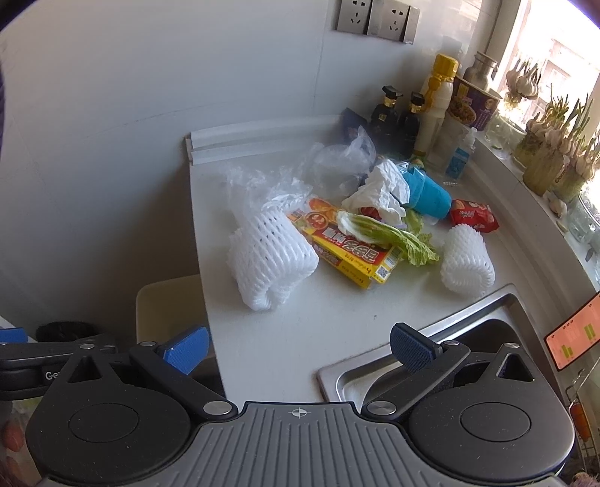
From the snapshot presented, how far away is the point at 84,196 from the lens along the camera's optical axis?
47.1 cm

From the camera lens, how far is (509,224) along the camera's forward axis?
45.8cm

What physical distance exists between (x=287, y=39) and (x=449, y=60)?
1.071ft

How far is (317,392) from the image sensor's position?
29.3cm

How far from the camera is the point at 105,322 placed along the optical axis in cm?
84.3

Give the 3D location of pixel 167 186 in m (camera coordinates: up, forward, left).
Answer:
(0.154, 0.548, 0.289)

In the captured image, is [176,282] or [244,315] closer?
[244,315]

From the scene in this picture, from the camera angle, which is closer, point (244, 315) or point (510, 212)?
point (244, 315)

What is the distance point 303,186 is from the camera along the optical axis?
43.9 cm

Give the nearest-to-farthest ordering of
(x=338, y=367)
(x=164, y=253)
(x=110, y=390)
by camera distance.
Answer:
1. (x=110, y=390)
2. (x=338, y=367)
3. (x=164, y=253)

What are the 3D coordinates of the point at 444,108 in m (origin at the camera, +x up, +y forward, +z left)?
(0.326, 0.490, -0.314)

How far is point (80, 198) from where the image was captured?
18.43 inches

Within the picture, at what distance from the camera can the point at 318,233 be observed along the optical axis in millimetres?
388

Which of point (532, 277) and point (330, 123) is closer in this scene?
point (532, 277)

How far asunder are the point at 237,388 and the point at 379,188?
1.074 ft

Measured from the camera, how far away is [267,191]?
0.436 meters

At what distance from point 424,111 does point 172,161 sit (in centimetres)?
54.1

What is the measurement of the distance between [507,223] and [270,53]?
1.853 feet

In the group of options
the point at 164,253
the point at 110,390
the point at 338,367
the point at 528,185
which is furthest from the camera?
the point at 164,253

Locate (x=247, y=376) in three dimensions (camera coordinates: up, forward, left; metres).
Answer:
(-0.136, 0.297, 0.061)

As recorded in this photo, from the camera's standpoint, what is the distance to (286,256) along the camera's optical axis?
0.986ft

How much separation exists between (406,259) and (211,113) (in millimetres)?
430

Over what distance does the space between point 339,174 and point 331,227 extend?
119 mm
